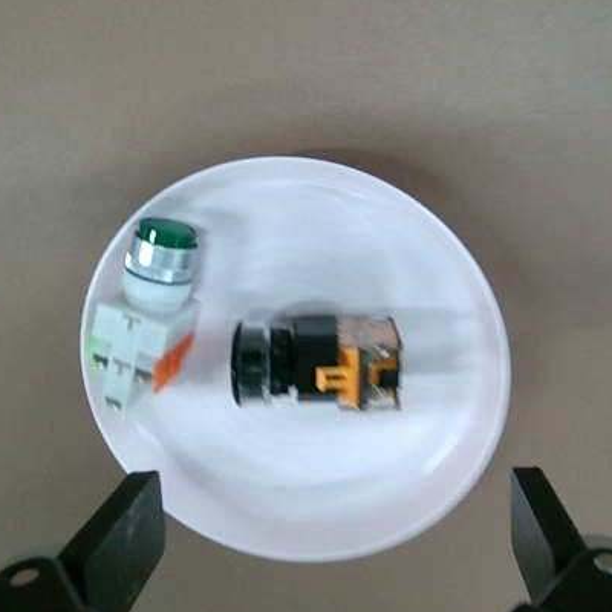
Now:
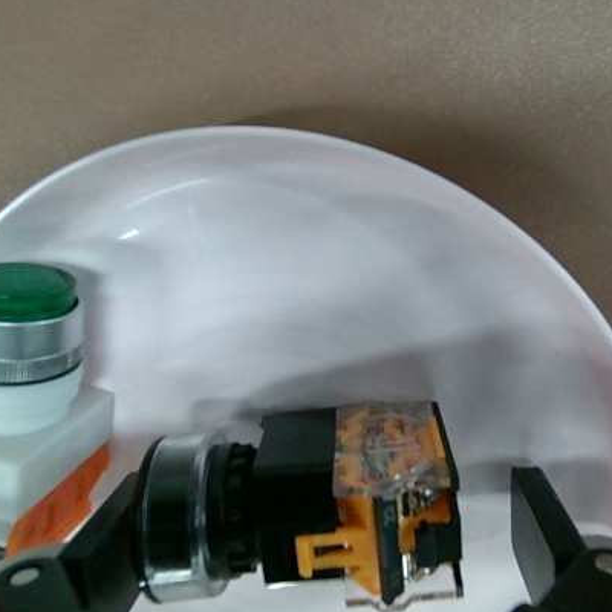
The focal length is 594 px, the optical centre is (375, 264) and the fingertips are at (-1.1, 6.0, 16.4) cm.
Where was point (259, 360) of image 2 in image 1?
[292, 287]
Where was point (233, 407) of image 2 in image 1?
[274, 314]
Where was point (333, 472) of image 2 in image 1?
[337, 339]
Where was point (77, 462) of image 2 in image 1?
[180, 339]
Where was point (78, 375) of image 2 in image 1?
[190, 286]
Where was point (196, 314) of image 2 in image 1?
[258, 257]
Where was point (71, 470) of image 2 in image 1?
[179, 341]
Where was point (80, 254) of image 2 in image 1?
[195, 217]
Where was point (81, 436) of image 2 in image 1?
[185, 323]
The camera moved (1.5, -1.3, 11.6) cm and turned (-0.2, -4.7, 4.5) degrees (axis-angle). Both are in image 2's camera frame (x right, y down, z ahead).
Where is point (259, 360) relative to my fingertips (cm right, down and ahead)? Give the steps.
In image 1: (292, 287)
Lens distortion: small
With the camera's turn undone = (292, 287) rotated by (0.2, 4.7, -4.5) degrees = (343, 289)
Parallax in x = 343 − 259 = 84 px
Pixels from centre = 343 − 375 = -32 px
Depth = (focal length × move right − pixels from centre × move ahead) / parallax = (594 × 1.5 − (-32) × 11.6) / 84 = (891 − (-371.2)) / 84 = 1262.2 / 84 = 15.0 cm
Right of the camera = (x − centre x) × depth / focal length = (259 − 375) × 15.0 / 594 = -2.9 cm
Down from the camera = (y − centre y) × depth / focal length = (360 − 264) × 15.0 / 594 = 2.4 cm
Offset = (right, down, depth) − fingertips = (-2.9, 2.4, 15.0) − (-1.1, 6.0, 16.4) = (-1.8, -3.6, -1.4) cm
Between the fingers? no
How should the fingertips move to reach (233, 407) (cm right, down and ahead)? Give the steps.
In image 1: (274, 314)
Lens distortion: small
With the camera's turn undone = (274, 314) rotated by (0.2, 4.7, -4.5) degrees = (328, 317)
Parallax in x = 328 − 233 = 95 px
Pixels from centre = 328 − 375 = -47 px
Depth = (focal length × move right − pixels from centre × move ahead) / parallax = (594 × 1.5 − (-47) × 11.6) / 95 = (891 − (-545.2)) / 95 = 1436.2 / 95 = 15.1 cm
Right of the camera = (x − centre x) × depth / focal length = (233 − 375) × 15.1 / 594 = -3.6 cm
Down from the camera = (y − centre y) × depth / focal length = (407 − 264) × 15.1 / 594 = 3.6 cm
Offset = (right, down, depth) − fingertips = (-3.6, 3.6, 15.1) − (-1.1, 6.0, 16.4) = (-2.5, -2.4, -1.3) cm
Between the fingers? no
